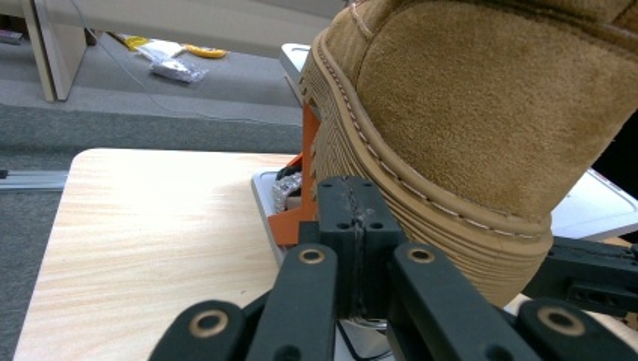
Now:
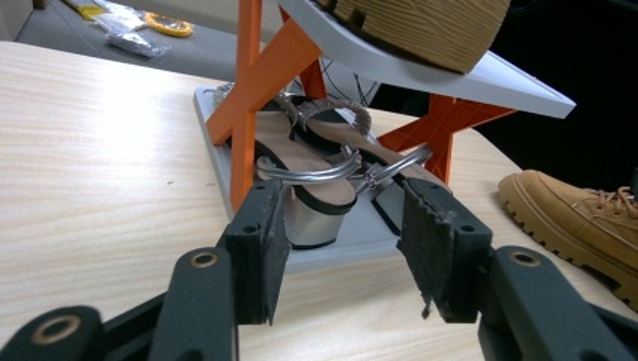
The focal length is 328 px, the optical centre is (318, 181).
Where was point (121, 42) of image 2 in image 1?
[163, 71]
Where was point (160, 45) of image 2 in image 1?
[198, 70]
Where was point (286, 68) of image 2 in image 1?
hidden
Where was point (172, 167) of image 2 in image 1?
[243, 273]
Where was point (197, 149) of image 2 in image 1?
[263, 246]
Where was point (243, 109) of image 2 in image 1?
hidden
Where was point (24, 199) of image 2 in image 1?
[125, 333]
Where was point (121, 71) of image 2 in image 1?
[184, 161]
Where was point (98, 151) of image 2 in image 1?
[177, 265]
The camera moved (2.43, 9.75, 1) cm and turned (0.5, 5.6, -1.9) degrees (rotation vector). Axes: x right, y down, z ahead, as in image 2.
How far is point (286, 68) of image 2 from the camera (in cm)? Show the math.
In image 1: hidden, so can't triangulate
Depth: about 19.3 cm
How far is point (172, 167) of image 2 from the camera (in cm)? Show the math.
In image 1: (243, 273)
Lens distortion: small
Without the rotation = (243, 273) rotated by (-0.5, -5.6, 1.9) degrees = (205, 276)
Disparity in y = 276 - 167 = 109 px
Pixels from centre = 276 - 181 = 95 px
Depth = (focal length * move down - pixels from centre * move ahead) / disparity = (328 * 9.75 - 95 * 1) / 109 = (3198 - 95) / 109 = 3103 / 109 = 28.5 cm
